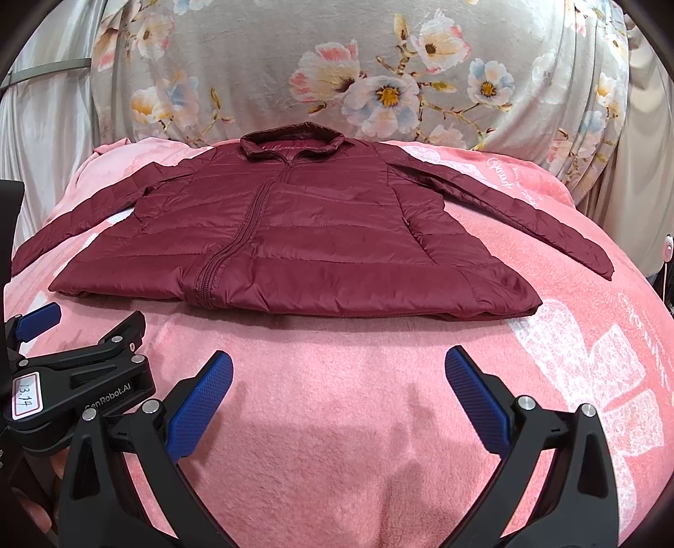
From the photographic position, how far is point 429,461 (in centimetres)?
10.5

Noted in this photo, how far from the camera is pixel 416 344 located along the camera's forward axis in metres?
0.171

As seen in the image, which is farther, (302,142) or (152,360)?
(302,142)

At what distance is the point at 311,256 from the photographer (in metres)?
0.210

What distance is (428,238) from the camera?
0.857 ft

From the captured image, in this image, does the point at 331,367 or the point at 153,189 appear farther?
the point at 153,189

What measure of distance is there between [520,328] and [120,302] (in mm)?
369

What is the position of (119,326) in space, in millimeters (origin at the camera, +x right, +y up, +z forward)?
(-126, -31, 108)

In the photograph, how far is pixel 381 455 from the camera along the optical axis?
11.0cm

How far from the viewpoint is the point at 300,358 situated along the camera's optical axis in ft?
0.526

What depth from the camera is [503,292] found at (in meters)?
0.176

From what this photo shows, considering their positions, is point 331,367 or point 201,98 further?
point 201,98

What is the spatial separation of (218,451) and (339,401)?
0.076 m

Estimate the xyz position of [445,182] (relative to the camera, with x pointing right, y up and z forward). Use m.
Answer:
(0.186, 0.156, 0.398)

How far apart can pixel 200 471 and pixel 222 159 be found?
564 mm

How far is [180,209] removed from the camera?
11.67 inches

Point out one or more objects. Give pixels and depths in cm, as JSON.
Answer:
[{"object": "pink blanket", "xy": [337, 442], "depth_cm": 11.7}]

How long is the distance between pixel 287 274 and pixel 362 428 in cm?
11.2
